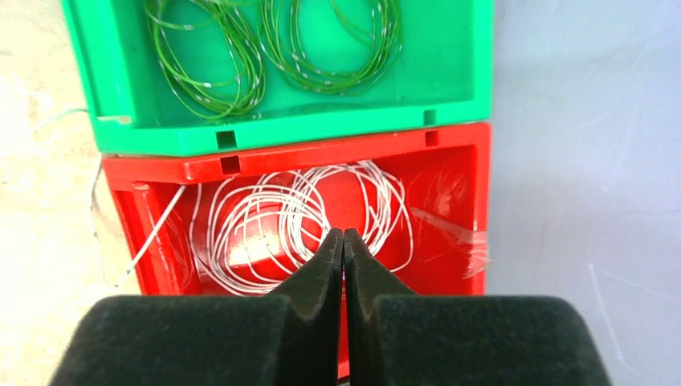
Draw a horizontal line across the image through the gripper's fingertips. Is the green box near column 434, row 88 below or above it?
above
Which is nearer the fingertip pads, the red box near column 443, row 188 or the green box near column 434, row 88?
red box
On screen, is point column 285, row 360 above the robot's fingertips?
no
